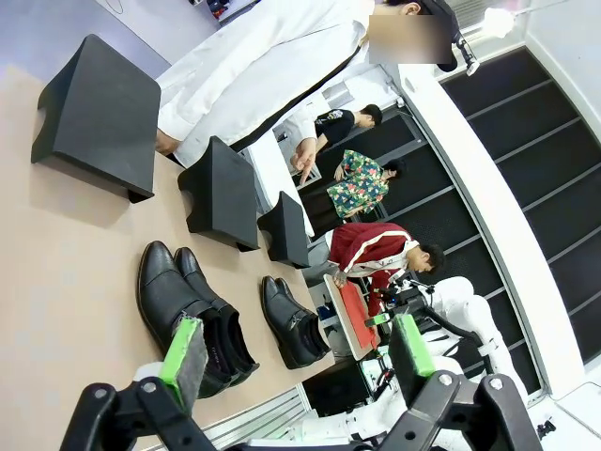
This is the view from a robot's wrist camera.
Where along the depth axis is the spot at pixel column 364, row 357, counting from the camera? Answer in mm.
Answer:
Close to 2253 millimetres.
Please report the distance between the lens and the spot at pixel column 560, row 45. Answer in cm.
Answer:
It's 332.2 centimetres away.
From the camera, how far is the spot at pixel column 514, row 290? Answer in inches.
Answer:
I'd estimate 149.6 inches.
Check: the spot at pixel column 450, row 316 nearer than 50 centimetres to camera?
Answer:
no
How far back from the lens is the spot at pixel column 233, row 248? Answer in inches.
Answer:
It's about 35.4 inches away.
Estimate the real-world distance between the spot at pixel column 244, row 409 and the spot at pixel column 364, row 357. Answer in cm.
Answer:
It comes to 182.6 centimetres.
